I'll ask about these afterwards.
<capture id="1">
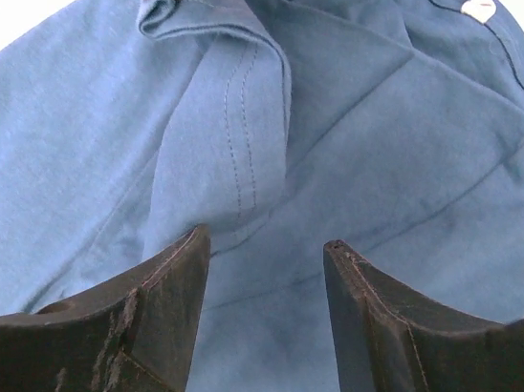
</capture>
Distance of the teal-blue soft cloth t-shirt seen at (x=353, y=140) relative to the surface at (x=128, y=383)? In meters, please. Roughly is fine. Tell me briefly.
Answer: Roughly 0.15 m in a straight line.
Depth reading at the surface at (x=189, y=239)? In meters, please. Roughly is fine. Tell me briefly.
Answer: Close to 0.14 m.
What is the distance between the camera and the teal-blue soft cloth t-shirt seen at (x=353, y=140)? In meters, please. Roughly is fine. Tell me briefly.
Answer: Depth: 0.19 m.
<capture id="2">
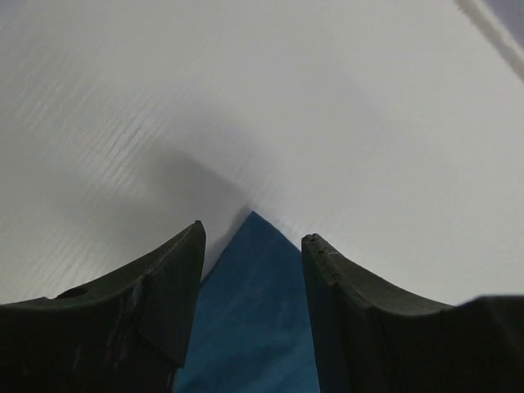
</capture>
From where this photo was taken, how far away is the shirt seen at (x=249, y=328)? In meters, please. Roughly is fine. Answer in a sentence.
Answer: That's 0.19 m.
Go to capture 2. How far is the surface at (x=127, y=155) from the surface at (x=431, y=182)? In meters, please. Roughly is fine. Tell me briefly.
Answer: Close to 0.20 m.
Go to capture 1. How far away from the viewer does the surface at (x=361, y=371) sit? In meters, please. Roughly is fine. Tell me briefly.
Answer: 0.09 m.
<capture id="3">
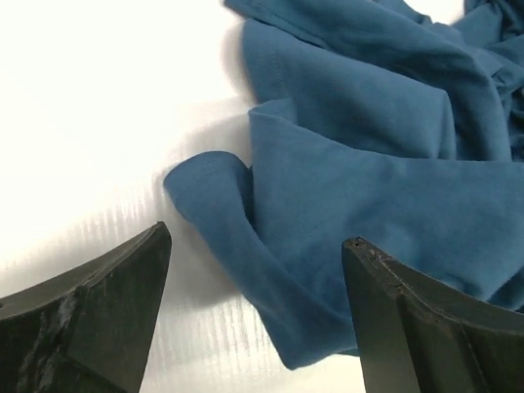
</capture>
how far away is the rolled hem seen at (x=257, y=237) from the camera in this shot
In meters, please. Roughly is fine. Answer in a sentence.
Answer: The depth is 0.16 m.
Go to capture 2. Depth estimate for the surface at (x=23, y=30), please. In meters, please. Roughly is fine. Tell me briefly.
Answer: Maybe 0.15 m.
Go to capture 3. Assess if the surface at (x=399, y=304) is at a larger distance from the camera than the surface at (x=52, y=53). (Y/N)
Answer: N
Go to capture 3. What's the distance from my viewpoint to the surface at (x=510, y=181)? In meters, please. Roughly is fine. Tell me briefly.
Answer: Around 0.16 m.
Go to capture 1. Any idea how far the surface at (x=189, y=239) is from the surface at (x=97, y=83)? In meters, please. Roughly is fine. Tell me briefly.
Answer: Close to 0.10 m.
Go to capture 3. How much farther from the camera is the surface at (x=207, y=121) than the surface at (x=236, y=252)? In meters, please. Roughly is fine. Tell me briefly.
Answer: Roughly 0.05 m farther from the camera.
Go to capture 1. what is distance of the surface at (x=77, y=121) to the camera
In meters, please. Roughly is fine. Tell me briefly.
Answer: 0.18 m or so.
